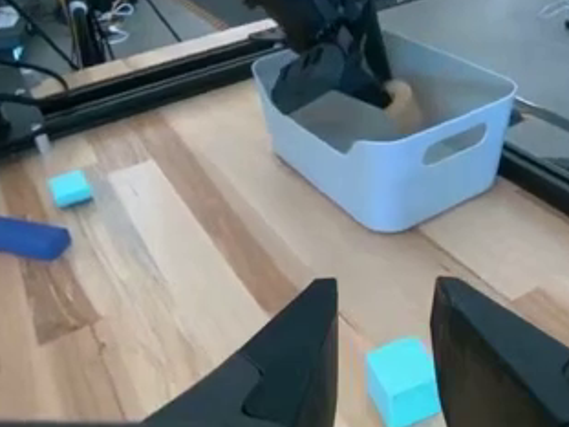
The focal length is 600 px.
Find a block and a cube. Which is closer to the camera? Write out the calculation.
Block: at (399, 363), depth ≈ 30.2 cm
Cube: at (70, 187), depth ≈ 49.5 cm
Depths: 30.2 < 49.5
Closer to the camera: block
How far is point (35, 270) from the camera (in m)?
0.433
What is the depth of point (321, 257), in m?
0.421
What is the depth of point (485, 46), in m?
2.932
